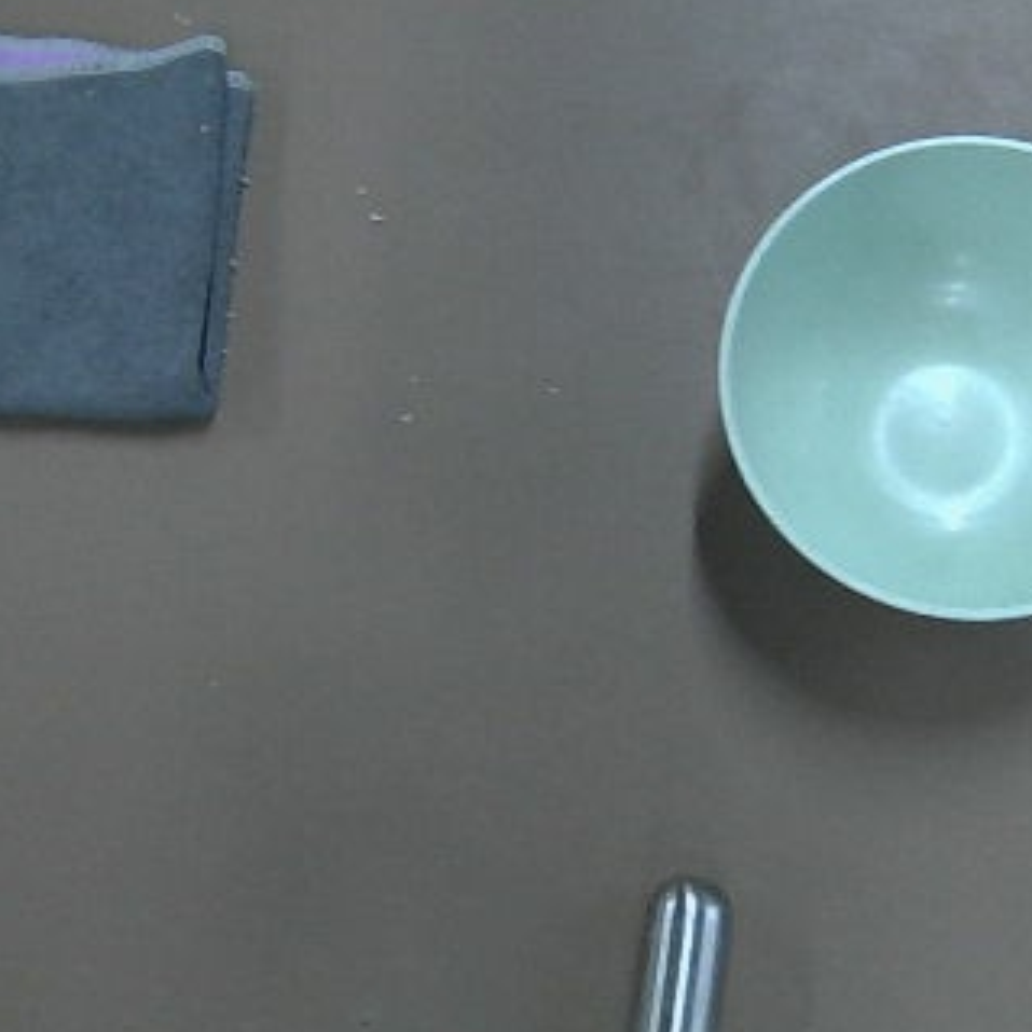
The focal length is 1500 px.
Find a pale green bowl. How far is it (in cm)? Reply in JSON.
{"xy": [975, 363], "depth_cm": 45.0}
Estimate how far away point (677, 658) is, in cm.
44.8
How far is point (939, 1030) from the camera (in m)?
0.425
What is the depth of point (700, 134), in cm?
47.6
